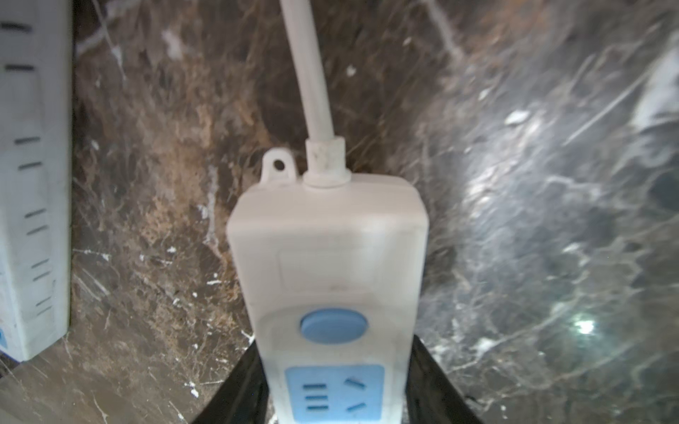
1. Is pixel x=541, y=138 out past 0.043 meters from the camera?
Yep
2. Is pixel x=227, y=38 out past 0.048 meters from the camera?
Yep
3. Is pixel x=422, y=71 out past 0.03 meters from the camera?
Yep
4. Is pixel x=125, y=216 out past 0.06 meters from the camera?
Yep
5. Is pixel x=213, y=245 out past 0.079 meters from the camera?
Yep
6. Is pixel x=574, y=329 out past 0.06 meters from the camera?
Yep
